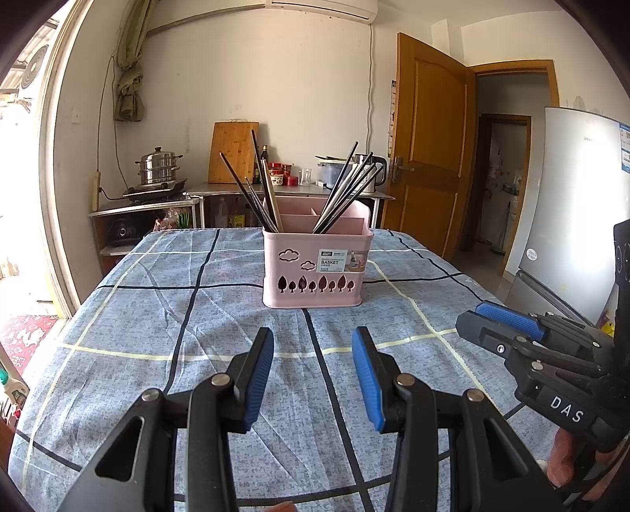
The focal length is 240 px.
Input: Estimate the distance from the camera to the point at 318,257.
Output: It's roughly 0.32 m from the lens.
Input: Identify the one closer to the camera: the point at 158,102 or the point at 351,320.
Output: The point at 351,320.
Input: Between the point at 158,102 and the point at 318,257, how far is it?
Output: Best guess: 1.77 m.
